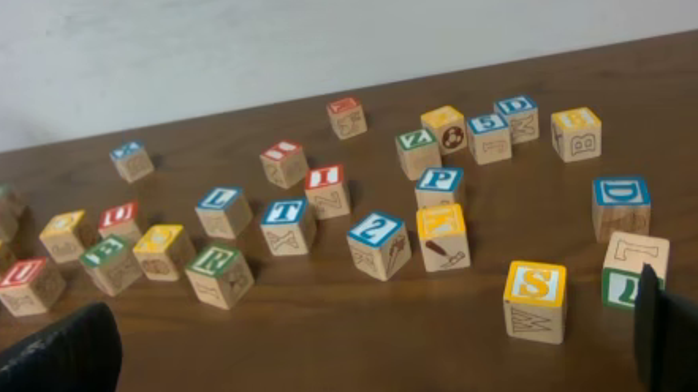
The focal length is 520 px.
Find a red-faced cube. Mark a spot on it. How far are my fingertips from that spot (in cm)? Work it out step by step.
Where the fingertips would meet: at (369, 347), depth: about 9.5 cm
Red-faced cube: at (328, 193), depth: about 40.4 cm
Ahead = object depth - fingertip depth = 40.4 - 9.5 = 30.9 cm
Right of the fingertips: about -3.3 cm
Down from the fingertips: about -0.8 cm
Total distance = sqrt(ahead^2 + right^2 + down^2) = sqrt(30.9^2 + (-3.3)^2 + (-0.8)^2) = 31.1 cm
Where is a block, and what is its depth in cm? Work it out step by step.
Location: (535, 302)
Opposite edges: (531, 339), (540, 262)
Apparent size = sqrt((540 - 531)^2 + (339 - 262)^2) = 78 px
True size: about 4.2 cm
Distance from the camera = focal length * true size / apparent size = 520 * 4.2 / 78 = 28.0 cm
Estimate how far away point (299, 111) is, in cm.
60.8
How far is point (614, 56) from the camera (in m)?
0.562
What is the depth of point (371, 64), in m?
0.616
